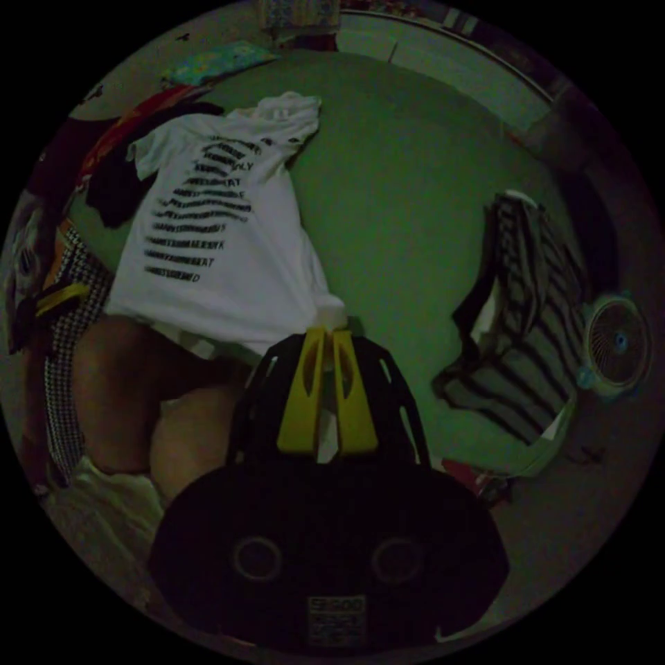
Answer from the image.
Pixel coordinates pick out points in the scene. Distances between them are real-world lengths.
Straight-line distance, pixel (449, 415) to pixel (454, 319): 148 millimetres.
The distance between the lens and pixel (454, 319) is 260 millimetres.
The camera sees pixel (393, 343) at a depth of 255 millimetres.
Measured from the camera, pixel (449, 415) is 262 millimetres away.
